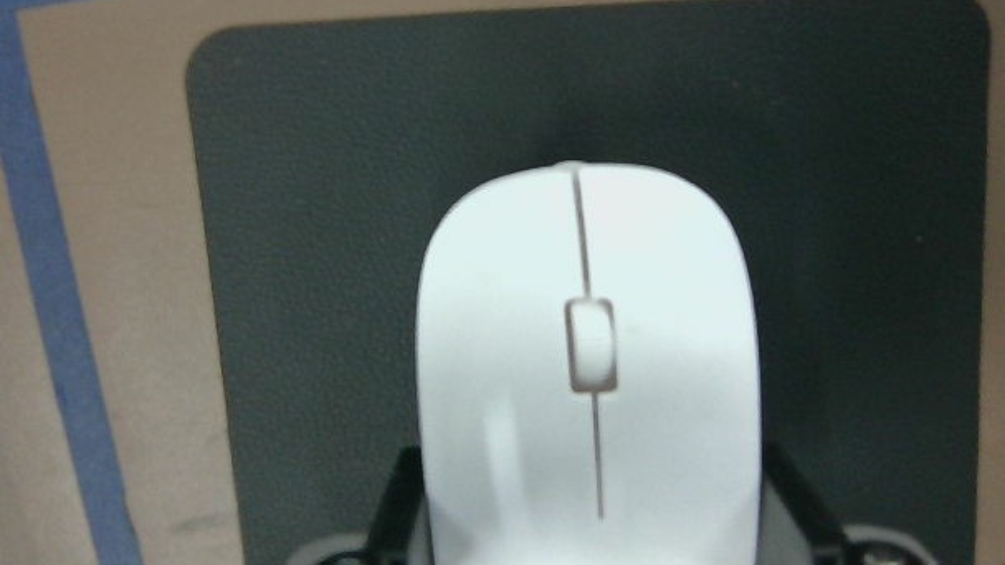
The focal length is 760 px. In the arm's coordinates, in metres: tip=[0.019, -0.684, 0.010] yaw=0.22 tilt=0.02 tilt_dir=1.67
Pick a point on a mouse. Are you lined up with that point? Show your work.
Mouse: at (589, 375)
Going straight down, the gripper lands at: (590, 488)
Offset right in the image ≈ -0.002 m
Offset up in the image ≈ 0.033 m
Image right, in the arm's axes = (cos(yaw), sin(yaw)) = (cos(0.22), sin(0.22)) = (0.976, 0.218)
Image up, in the arm's axes = (-sin(yaw), cos(yaw)) = (-0.218, 0.976)
Move = offset right × image right + offset up × image up = -0.002 × (0.976, 0.218) + 0.033 × (-0.218, 0.976) = (-0.009, 0.032) m
Goal = tip + move = (0.019, -0.684) + (-0.009, 0.032) = (0.010, -0.652) m
Length of the move = √((-0.009)² + 0.032²) = 0.033 m
Lined up (within 0.02 m)? 0.033 ≥ 0.02, so no
